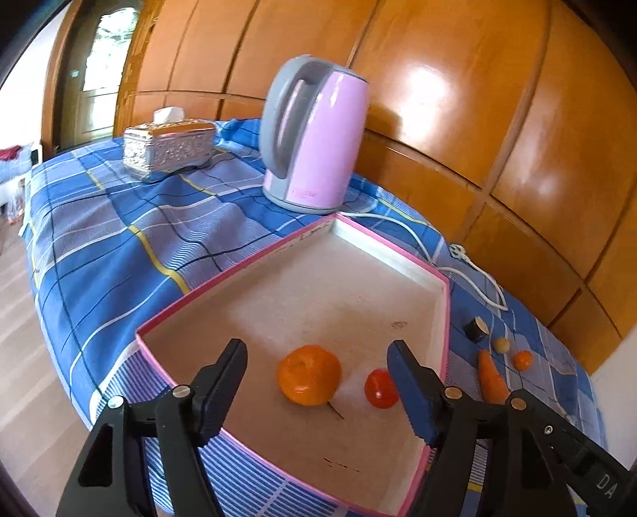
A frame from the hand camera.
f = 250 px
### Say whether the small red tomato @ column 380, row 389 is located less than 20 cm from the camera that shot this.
yes

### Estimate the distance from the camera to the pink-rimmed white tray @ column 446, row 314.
roughly 24.1 cm

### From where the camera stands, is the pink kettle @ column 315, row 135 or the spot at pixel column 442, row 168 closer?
the pink kettle @ column 315, row 135

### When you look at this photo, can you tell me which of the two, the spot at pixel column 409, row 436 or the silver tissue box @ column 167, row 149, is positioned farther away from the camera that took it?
the silver tissue box @ column 167, row 149

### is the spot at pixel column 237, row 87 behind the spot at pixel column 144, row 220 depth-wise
yes

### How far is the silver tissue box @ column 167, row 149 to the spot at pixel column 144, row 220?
roughly 19.3 cm

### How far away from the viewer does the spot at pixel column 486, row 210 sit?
roughly 42.5 cm

